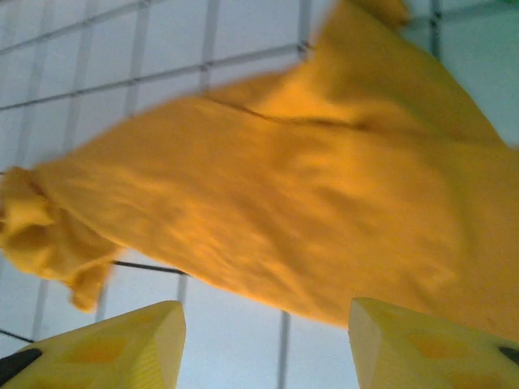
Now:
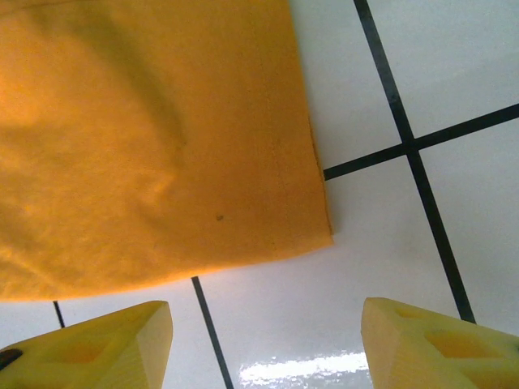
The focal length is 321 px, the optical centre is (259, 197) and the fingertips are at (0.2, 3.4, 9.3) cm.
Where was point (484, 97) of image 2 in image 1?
out of view
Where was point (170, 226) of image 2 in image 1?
[439, 308]
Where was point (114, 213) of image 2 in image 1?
[390, 279]
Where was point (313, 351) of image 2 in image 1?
out of view
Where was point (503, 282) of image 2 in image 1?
out of view
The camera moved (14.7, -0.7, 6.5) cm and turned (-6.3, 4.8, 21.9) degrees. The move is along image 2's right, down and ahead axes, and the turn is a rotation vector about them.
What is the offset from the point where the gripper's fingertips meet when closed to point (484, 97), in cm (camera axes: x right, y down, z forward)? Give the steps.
In image 1: out of view, so can't triangulate
Depth ≈ 9.6 cm
Right of the camera = (x - centre x) * depth / focal length = (484 - 259) * 9.6 / 321 = 6.7 cm
Down from the camera = (y - centre y) * depth / focal length = (97 - 197) * 9.6 / 321 = -3.0 cm
From the fingertips = (right, down, depth) - fingertips = (6.7, -3.0, 9.6) - (0.2, 3.4, 9.3) = (6.5, -6.4, 0.3) cm
Would closing now pinch that exact spot? no
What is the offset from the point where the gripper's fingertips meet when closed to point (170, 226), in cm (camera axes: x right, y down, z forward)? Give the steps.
In image 1: (439, 308)
Lens distortion: small
With the camera's turn undone = (439, 308) rotated by (6.3, -4.8, -21.9) degrees = (422, 202)
Shift in x = 422 - 170 = 252 px
Pixels from centre = 422 - 259 = 163 px
Depth = (focal length * move right - pixels from centre * move ahead) / shift = (321 * 14.7 - 163 * 6.5) / 252 = (4718.7 - 1059.5) / 252 = 3659.2 / 252 = 14.5 cm
Right of the camera = (x - centre x) * depth / focal length = (170 - 259) * 14.5 / 321 = -4.0 cm
Down from the camera = (y - centre y) * depth / focal length = (226 - 197) * 14.5 / 321 = 1.3 cm
From the fingertips = (right, down, depth) - fingertips = (-4.0, 1.3, 14.5) - (0.2, 3.4, 9.3) = (-4.2, -2.1, 5.2) cm
Would closing now pinch that exact spot? no
